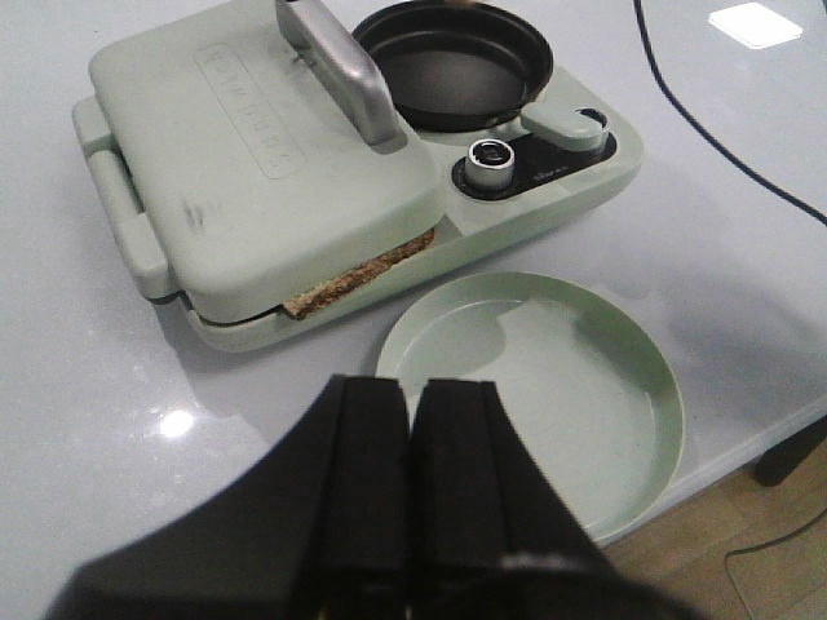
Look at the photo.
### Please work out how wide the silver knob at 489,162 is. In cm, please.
I'd put it at 3.2 centimeters.

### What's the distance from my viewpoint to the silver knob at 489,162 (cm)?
About 43.1 centimeters from the camera.

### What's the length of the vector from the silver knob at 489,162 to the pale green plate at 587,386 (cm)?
Close to 16.2 centimeters.

